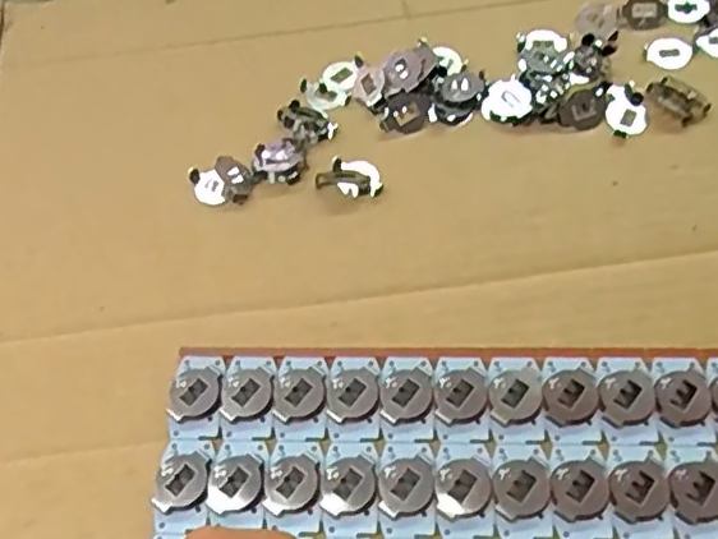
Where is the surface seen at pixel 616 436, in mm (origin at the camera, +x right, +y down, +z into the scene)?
(83, 54, 247)

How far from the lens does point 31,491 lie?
9.97 inches

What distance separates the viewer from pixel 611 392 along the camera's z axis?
0.824 feet

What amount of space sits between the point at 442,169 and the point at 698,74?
0.119m

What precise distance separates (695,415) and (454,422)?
7.7 cm

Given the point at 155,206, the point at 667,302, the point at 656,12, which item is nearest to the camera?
the point at 667,302

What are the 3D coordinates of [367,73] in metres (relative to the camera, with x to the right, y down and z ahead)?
(0.004, -0.085, 0.331)

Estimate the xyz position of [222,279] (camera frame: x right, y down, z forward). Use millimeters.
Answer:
(-51, 4, 289)

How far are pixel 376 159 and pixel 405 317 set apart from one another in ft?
0.237

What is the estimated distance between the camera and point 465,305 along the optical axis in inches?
10.97

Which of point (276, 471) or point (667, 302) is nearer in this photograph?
point (276, 471)

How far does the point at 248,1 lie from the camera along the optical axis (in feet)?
1.180

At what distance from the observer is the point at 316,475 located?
0.802 ft

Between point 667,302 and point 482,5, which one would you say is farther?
point 482,5

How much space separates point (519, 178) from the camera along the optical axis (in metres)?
0.302

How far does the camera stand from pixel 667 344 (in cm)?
26.3

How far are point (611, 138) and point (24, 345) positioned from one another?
242mm

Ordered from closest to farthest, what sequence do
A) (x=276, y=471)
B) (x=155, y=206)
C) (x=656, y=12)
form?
(x=276, y=471), (x=155, y=206), (x=656, y=12)

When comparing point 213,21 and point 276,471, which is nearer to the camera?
point 276,471

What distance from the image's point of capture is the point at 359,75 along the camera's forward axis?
33.3 centimetres

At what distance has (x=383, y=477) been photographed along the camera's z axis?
0.798ft

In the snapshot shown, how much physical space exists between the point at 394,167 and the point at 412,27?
0.265ft

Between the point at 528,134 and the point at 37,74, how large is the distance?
0.726ft
